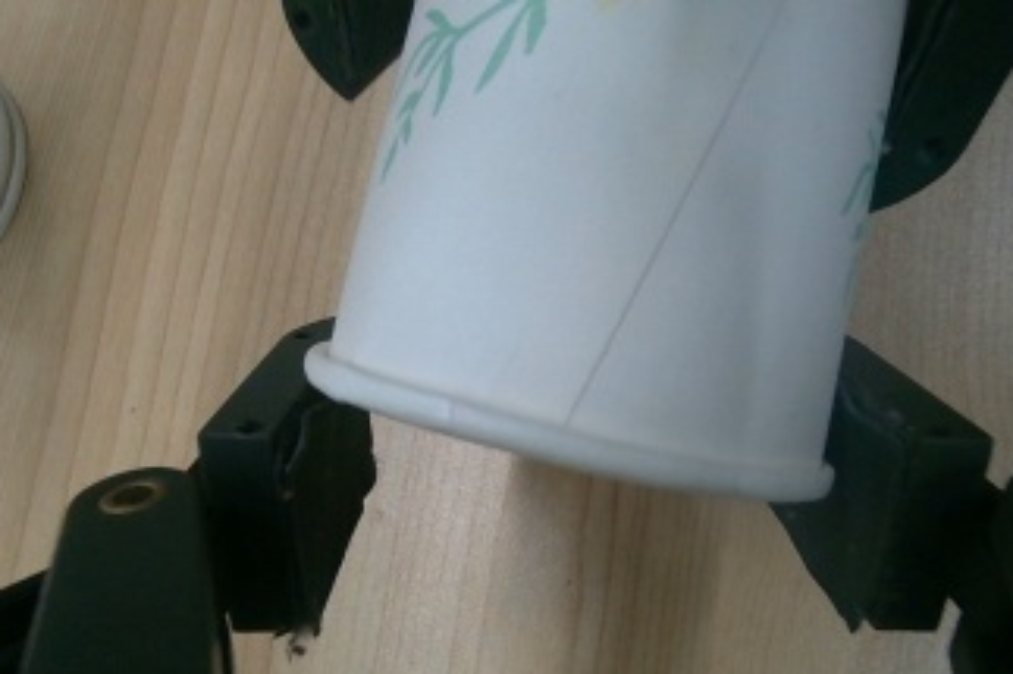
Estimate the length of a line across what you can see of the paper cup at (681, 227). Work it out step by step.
Actual size ~ 4.9 cm
Opposite edges: (375, 179), (855, 255)
Apparent size = sqrt((855 - 375)**2 + (255 - 179)**2) = 486 px
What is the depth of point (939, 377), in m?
0.125
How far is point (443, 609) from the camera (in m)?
0.141
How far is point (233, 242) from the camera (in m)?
0.168
